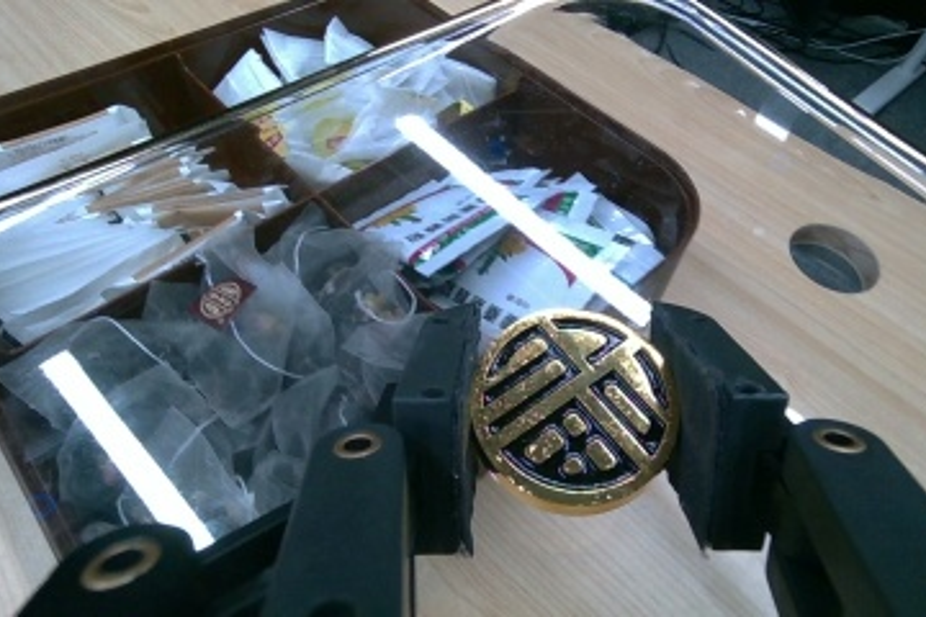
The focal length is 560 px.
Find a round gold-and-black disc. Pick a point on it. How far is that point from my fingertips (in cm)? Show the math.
Where the fingertips would meet: pixel (562, 341), depth ≈ 11.2 cm
Round gold-and-black disc: pixel (574, 415), depth ≈ 8.7 cm
Ahead = object depth - fingertip depth = 8.7 - 11.2 = -2.5 cm
Right of the fingertips ≈ 0.0 cm
Down from the fingertips ≈ 1.0 cm
Distance = √(ahead² + right² + down²) = √((-2.5)² + 0.0² + 1.0²) = 2.7 cm
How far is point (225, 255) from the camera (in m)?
0.214
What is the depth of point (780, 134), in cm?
37.0
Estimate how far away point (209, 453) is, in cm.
17.1
